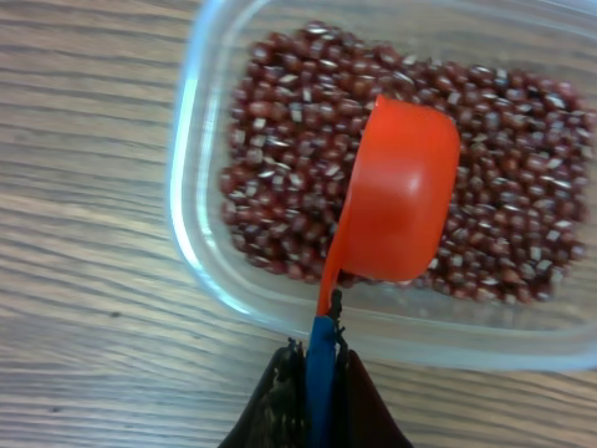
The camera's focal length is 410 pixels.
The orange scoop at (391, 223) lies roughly 4.7 cm from the fingertips.
